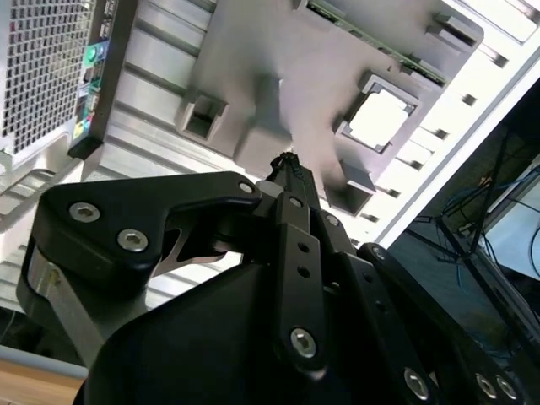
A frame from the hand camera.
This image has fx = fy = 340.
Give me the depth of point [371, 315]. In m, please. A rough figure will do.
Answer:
0.08 metres
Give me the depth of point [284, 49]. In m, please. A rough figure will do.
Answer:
0.29 metres
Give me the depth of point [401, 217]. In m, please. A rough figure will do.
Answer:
0.40 metres
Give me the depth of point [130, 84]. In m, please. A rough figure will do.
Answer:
0.32 metres
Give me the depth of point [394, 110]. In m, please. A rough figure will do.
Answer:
0.31 metres
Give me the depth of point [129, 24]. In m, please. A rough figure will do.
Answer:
0.27 metres
